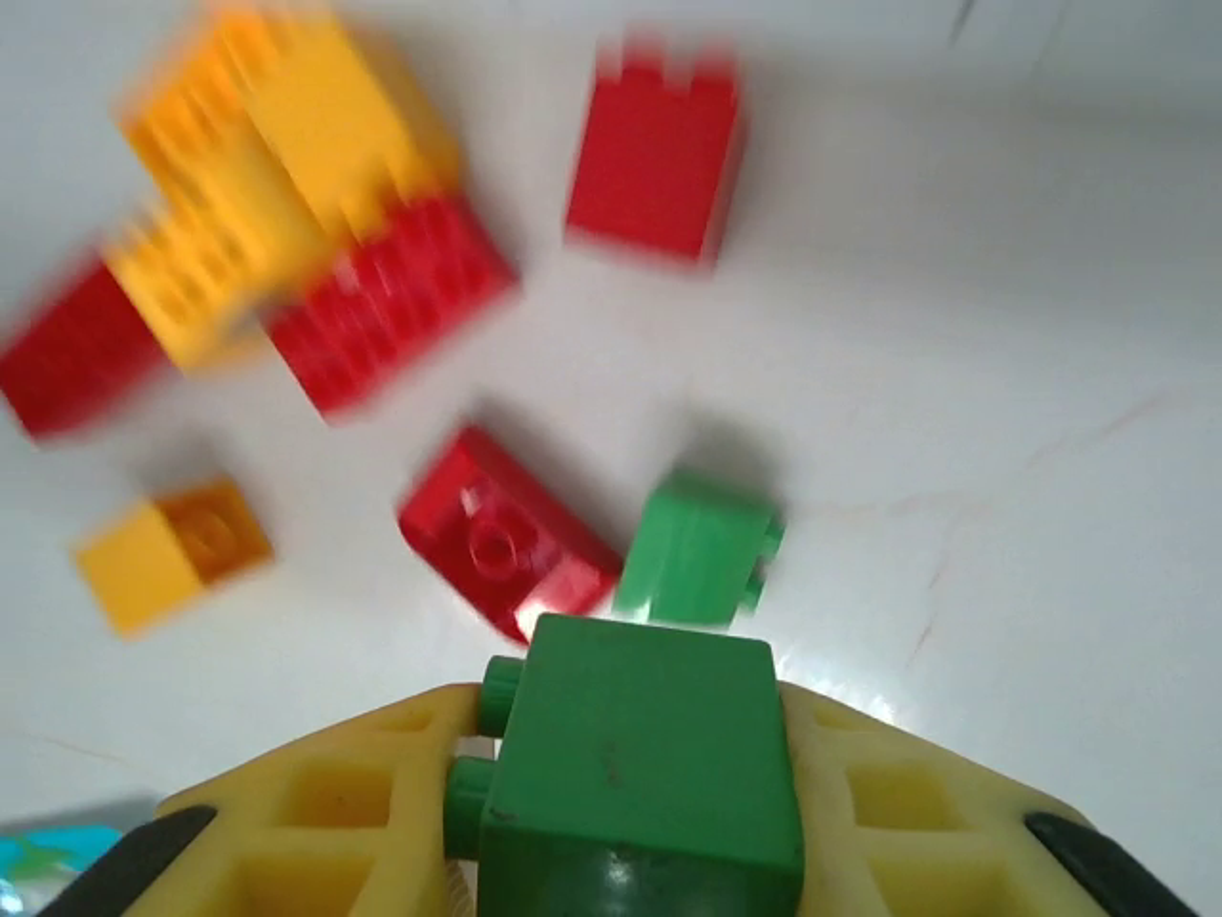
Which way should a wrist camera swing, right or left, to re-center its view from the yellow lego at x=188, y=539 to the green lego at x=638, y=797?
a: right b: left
a
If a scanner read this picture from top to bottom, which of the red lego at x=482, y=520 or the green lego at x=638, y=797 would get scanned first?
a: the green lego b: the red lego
b
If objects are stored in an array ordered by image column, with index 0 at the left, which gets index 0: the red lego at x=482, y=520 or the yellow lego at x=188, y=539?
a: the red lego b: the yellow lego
b
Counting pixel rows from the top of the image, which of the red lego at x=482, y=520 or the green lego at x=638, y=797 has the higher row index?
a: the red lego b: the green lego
b
